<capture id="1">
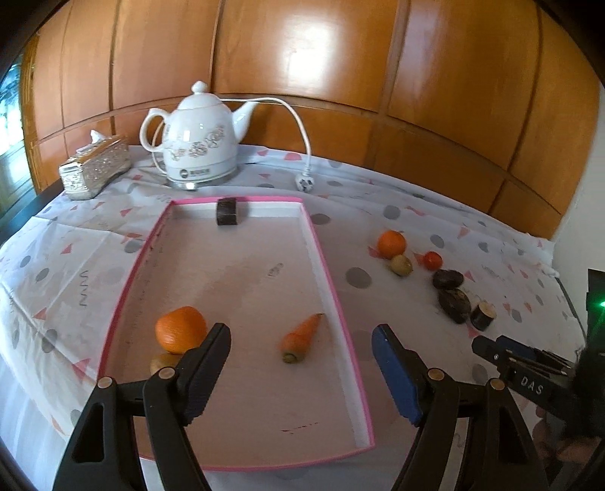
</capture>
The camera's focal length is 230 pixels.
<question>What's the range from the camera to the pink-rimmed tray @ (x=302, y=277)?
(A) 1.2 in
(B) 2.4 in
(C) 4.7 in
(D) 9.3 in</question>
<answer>(D) 9.3 in</answer>
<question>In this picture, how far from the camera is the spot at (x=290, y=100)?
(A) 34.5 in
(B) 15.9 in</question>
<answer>(B) 15.9 in</answer>
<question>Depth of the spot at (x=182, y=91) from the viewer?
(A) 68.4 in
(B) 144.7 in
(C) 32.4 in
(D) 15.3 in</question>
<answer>(D) 15.3 in</answer>
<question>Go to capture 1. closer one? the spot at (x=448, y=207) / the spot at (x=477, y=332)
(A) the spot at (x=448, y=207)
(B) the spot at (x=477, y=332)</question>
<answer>(B) the spot at (x=477, y=332)</answer>
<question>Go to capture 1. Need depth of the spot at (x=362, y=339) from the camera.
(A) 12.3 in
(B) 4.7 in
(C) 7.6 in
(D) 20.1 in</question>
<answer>(C) 7.6 in</answer>
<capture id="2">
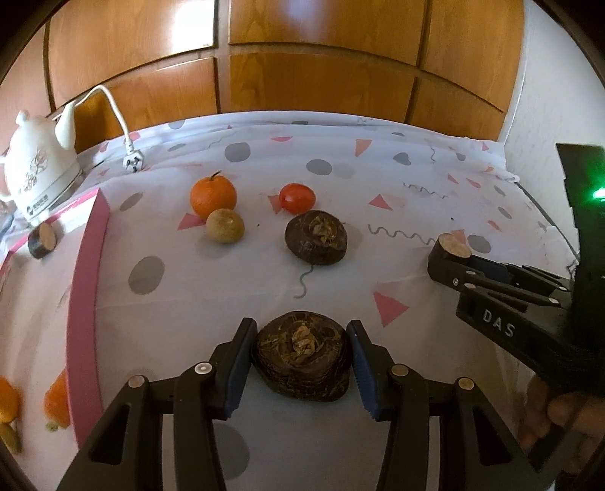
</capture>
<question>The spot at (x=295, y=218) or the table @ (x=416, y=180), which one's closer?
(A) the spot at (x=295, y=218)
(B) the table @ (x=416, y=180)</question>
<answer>(A) the spot at (x=295, y=218)</answer>
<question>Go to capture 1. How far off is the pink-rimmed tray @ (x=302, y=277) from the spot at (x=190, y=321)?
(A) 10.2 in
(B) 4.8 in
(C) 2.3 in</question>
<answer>(B) 4.8 in</answer>
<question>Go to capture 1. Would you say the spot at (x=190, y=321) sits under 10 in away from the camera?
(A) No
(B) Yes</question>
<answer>(B) Yes</answer>
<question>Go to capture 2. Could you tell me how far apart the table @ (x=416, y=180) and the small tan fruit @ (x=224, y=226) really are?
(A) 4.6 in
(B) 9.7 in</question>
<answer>(B) 9.7 in</answer>
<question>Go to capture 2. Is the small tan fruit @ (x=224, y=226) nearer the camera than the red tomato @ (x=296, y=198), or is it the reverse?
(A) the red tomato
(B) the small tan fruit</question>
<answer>(B) the small tan fruit</answer>
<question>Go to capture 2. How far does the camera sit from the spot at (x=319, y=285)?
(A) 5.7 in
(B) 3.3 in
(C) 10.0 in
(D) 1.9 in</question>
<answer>(A) 5.7 in</answer>
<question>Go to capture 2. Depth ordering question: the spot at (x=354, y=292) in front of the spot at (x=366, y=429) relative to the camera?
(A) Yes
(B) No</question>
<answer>(B) No</answer>
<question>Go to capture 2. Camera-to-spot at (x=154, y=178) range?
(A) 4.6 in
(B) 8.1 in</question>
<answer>(B) 8.1 in</answer>
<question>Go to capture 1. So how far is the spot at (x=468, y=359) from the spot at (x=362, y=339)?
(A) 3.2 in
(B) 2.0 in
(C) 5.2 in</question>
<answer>(C) 5.2 in</answer>
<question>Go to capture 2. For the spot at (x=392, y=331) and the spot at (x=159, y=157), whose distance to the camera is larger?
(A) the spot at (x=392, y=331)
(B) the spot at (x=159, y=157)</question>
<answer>(B) the spot at (x=159, y=157)</answer>
